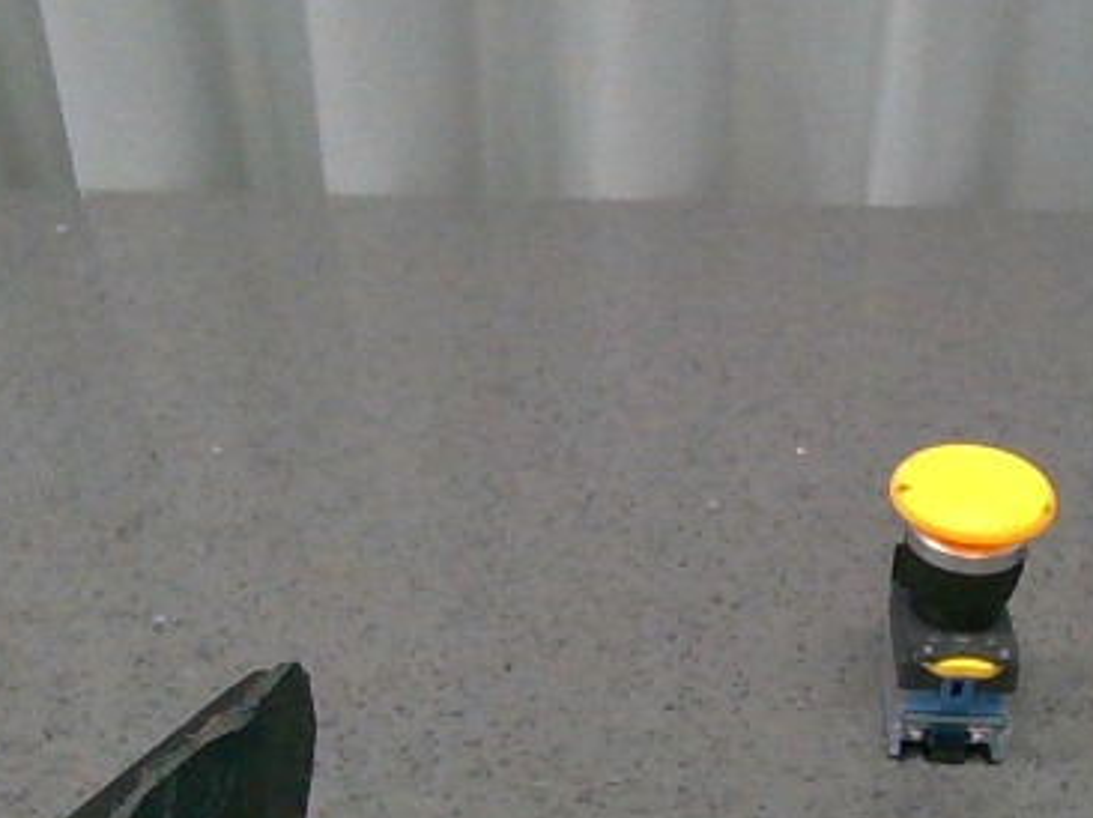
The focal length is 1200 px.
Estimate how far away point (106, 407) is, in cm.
46.8
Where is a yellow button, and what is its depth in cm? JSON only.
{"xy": [966, 497], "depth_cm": 27.4}
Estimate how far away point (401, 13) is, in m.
0.655
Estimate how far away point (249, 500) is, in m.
0.409
